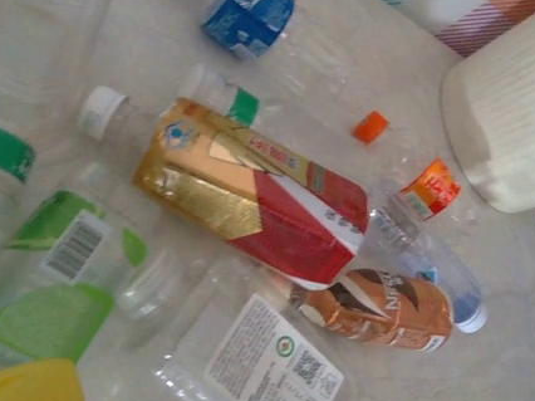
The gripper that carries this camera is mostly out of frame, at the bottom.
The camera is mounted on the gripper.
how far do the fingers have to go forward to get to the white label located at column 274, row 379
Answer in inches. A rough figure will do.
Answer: 6 in
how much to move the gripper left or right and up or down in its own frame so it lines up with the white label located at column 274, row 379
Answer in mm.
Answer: left: 29 mm / down: 147 mm
